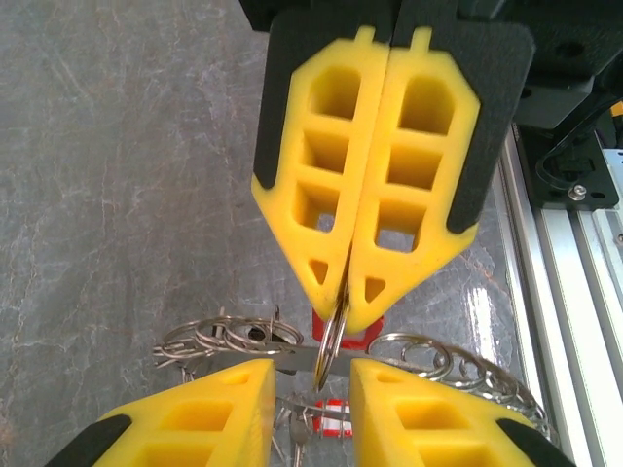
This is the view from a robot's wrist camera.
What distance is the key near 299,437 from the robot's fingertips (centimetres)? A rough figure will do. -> 19 centimetres
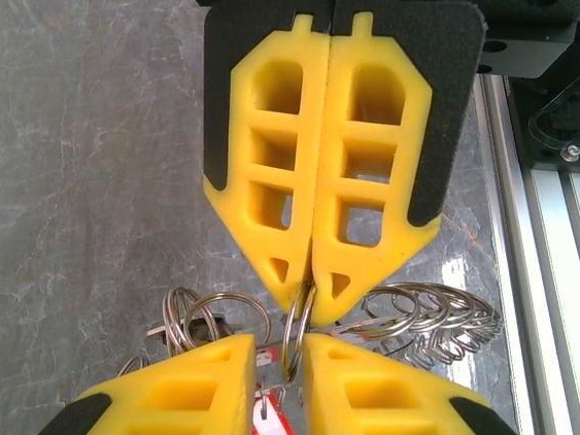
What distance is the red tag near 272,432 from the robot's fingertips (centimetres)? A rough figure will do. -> 18 centimetres
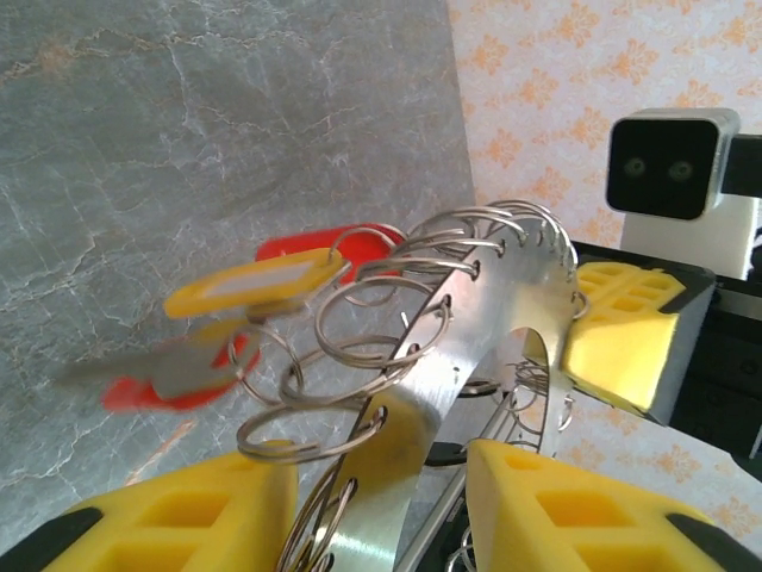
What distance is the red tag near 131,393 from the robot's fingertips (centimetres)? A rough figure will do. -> 15 centimetres
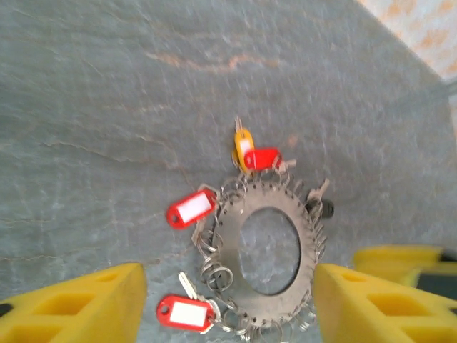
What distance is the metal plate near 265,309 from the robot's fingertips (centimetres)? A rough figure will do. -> 20 centimetres
